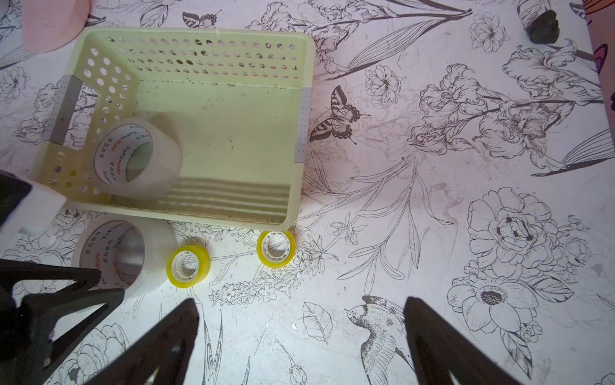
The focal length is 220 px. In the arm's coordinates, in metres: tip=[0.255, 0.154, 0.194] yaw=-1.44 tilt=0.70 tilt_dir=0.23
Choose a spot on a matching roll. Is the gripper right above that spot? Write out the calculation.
Matching roll: pixel (167, 163)
Going straight down, the gripper lands at: (314, 268)
Error right in the picture ≈ -0.187 m
Error up in the picture ≈ 0.119 m
Picture right, in the arm's axes = (cos(yaw), sin(yaw)) = (cos(-1.44), sin(-1.44)) = (0.130, -0.991)
Picture up, in the arm's axes = (-sin(yaw), cos(yaw)) = (0.991, 0.130)
Move = error right × picture right + error up × picture up = -0.187 × (0.130, -0.991) + 0.119 × (0.991, 0.130) = (0.094, 0.201) m
Goal = tip + move = (0.255, 0.154) + (0.094, 0.201) = (0.349, 0.355) m
Length of the move = √(0.094² + 0.201²) = 0.222 m
Lined up (within 0.02 m)? 0.222 ≥ 0.02, so no
